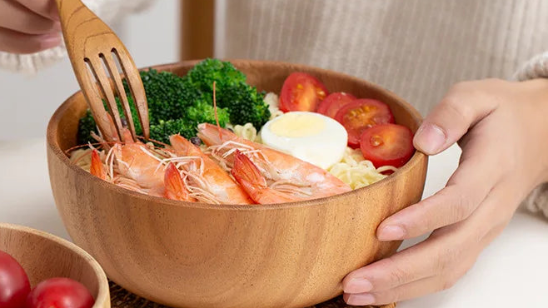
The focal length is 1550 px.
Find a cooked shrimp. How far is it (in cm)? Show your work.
Location: (271, 167)
Edges: (200, 136), (345, 192)
Size in the image = sqrt((345 - 200)**2 + (192 - 136)**2) = 155 px
True size ~ 7.4 cm
Distance = focal length * true size / size in the image = 1550 * 7.4 / 155 = 74.0 cm
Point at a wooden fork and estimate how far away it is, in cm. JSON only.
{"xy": [74, 17], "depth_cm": 80.7}
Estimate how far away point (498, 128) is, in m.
0.777
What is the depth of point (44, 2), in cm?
84.2
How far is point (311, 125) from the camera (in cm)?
78.3
